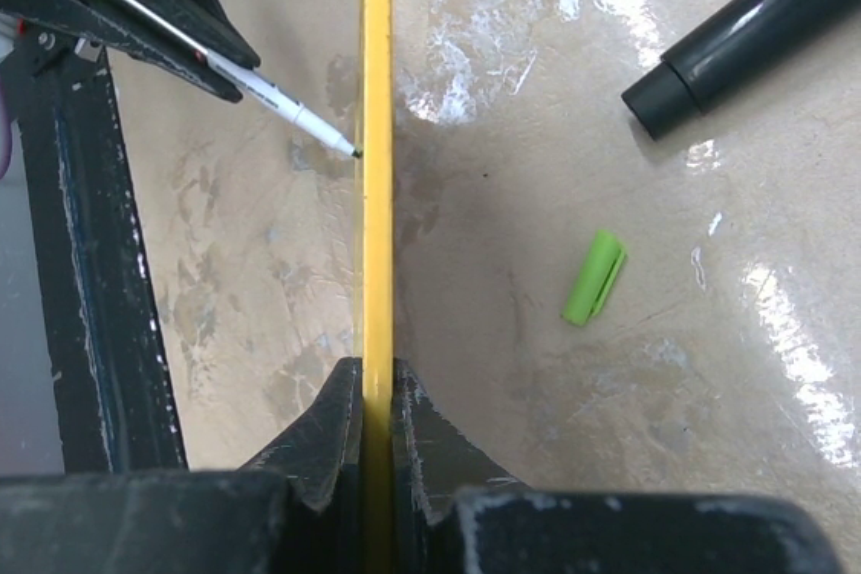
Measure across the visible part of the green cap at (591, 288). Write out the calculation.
Actual size ~ 4.1 cm
Endpoints: (575, 325), (614, 237)
Apparent size = sqrt((614 - 575)**2 + (325 - 237)**2) = 96 px
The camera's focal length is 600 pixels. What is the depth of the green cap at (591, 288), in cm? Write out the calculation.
Distance = focal length * actual size / apparent size = 600 * 4.1 / 96 = 25.6 cm
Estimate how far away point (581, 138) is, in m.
0.28
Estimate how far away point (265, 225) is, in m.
0.37
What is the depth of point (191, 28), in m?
0.24
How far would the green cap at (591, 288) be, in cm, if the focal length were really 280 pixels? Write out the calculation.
Distance = focal length * actual size / apparent size = 280 * 4.1 / 96 = 12.0 cm
